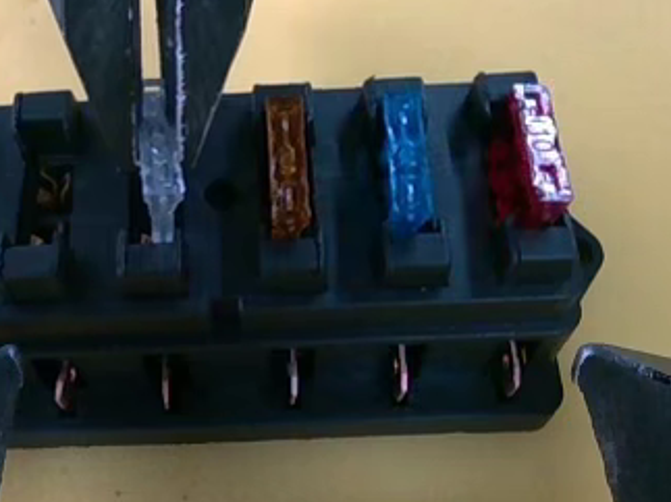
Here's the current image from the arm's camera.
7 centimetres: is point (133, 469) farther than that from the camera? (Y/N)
Y
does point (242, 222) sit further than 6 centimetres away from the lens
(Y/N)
Y
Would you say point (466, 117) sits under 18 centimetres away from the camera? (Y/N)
Y
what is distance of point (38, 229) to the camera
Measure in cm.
10.8 centimetres
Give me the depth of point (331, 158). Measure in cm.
11.6 centimetres
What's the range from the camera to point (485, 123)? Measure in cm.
12.0 centimetres
